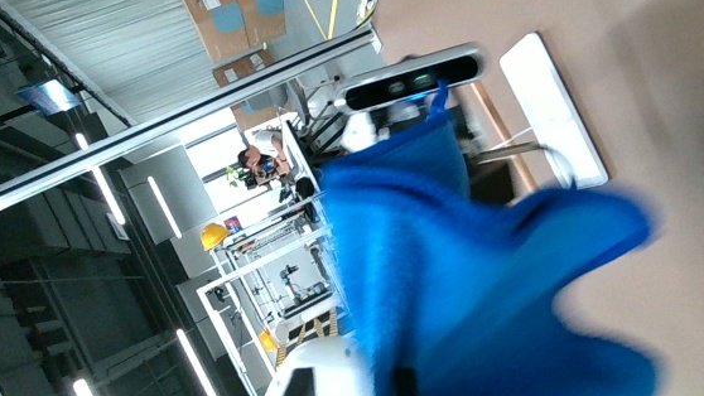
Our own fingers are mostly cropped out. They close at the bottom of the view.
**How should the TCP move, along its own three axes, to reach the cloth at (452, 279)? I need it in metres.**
Right 0.03 m, up 0.04 m, forward 0.00 m.

